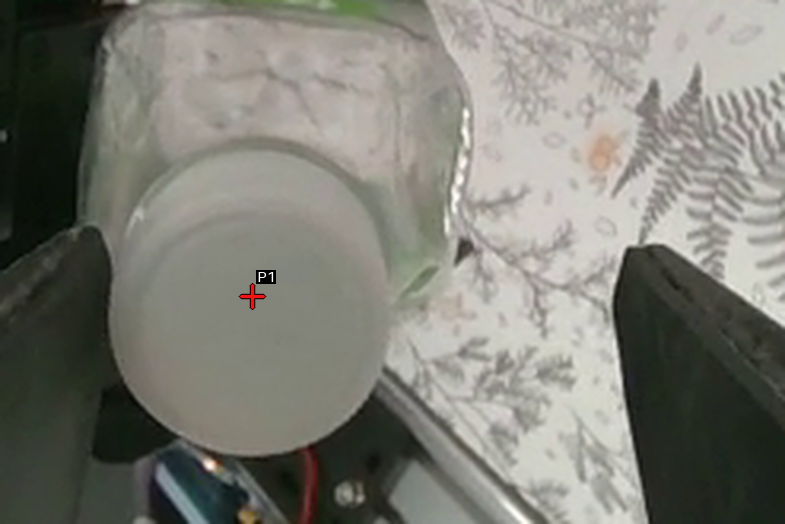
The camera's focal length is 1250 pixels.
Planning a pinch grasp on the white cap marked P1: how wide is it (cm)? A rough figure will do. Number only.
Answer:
3
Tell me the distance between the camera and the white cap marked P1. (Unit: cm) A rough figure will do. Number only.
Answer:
14
